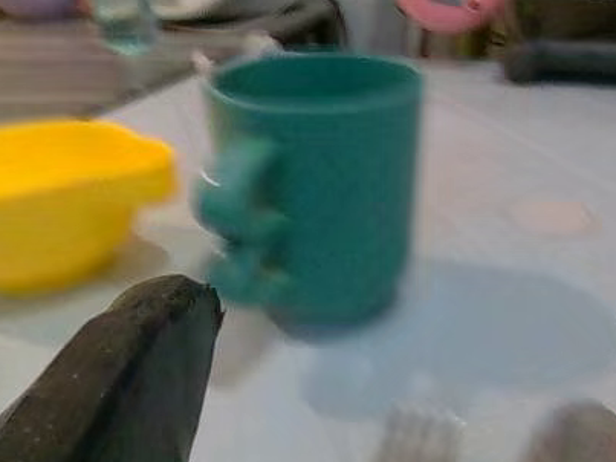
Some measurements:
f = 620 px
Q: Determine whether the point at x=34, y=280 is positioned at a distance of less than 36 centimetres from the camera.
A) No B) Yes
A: B)
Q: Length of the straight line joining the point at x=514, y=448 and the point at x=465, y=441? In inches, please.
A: 0.6 inches.
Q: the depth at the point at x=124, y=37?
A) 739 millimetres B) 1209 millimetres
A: A)
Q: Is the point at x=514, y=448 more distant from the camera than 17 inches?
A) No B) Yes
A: A)
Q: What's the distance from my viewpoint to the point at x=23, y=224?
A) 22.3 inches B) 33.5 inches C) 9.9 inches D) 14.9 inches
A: C)
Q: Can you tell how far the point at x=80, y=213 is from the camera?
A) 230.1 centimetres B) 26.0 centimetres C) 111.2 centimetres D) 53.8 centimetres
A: B)
